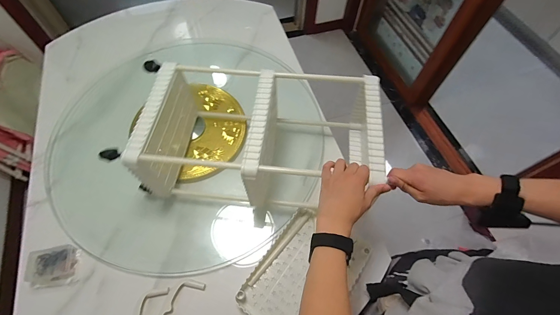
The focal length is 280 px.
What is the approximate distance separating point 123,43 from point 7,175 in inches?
39.05

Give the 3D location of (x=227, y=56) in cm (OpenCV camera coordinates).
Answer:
(-19.0, -37.1, 102.5)

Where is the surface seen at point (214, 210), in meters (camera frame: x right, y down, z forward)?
(-0.172, 0.140, 0.736)

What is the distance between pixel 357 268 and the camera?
25.74 inches

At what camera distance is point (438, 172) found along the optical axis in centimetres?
47.8

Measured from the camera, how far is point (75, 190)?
75.6cm

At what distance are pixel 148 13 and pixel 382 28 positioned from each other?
157.1 centimetres

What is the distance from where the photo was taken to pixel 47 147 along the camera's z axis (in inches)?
32.26

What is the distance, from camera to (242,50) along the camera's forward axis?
3.298 feet

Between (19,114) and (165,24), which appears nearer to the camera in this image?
(165,24)

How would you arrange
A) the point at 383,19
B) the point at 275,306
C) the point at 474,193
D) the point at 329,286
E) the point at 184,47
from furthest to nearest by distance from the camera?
1. the point at 383,19
2. the point at 184,47
3. the point at 275,306
4. the point at 474,193
5. the point at 329,286

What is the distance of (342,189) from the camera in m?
0.475

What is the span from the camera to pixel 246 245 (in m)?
0.842

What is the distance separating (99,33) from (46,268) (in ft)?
2.796

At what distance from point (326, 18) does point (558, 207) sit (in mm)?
2038

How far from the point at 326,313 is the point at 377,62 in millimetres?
2047

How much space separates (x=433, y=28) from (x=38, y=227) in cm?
190.8

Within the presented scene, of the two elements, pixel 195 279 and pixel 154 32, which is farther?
pixel 154 32

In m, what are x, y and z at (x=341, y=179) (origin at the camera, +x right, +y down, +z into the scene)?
(0.108, 0.038, 0.492)

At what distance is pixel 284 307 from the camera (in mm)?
624

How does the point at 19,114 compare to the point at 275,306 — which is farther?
the point at 19,114

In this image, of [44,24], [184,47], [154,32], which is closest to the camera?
[184,47]

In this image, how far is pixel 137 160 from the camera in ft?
1.797
